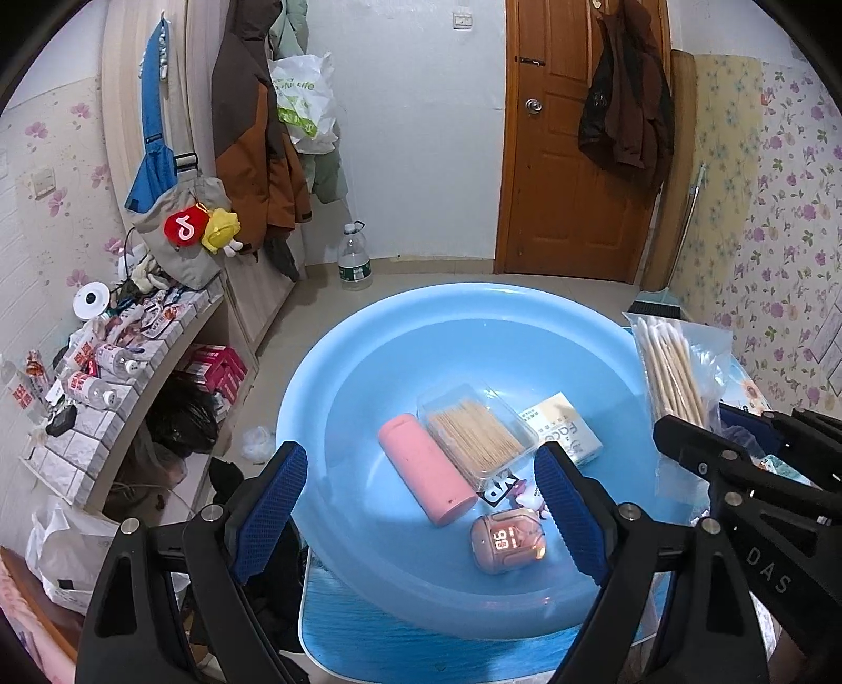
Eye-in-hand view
Side to side, the width of the pink cylinder is about 3cm.
The white plastic bag at pixel <305, 108> is at a depth of 72cm.
From the lens, the pink cylinder is about 20cm away.
